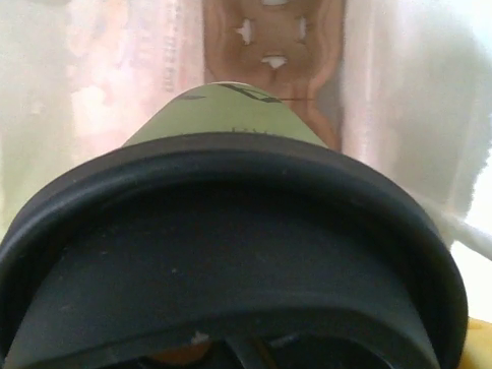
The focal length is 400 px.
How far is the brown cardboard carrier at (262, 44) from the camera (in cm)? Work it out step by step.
True span ≈ 11.0 cm
Opposite edges: (204, 43), (341, 47)
Span in the image = sqrt((341 - 204)^2 + (47 - 43)^2) = 137 px
Distance = focal length * true span / span in the image = 400 * 11.0 / 137 = 32.1 cm
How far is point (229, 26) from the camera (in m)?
0.320
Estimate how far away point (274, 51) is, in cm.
31.8
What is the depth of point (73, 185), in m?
0.064
